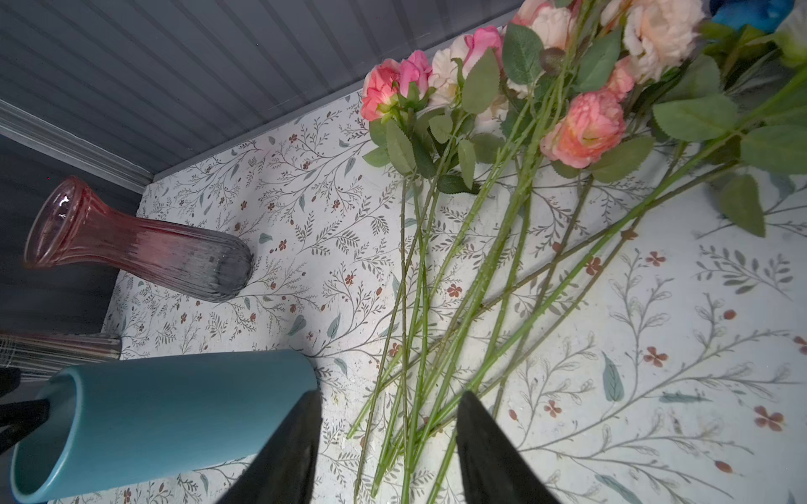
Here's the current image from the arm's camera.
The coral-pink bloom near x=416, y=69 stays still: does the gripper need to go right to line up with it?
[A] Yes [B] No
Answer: A
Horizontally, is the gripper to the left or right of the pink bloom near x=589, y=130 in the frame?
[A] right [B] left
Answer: B
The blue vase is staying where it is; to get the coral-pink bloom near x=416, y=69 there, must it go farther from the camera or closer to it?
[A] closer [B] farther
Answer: A
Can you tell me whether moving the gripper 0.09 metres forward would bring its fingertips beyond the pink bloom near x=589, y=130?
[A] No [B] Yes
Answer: A
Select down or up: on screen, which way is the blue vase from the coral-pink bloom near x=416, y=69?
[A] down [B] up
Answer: A
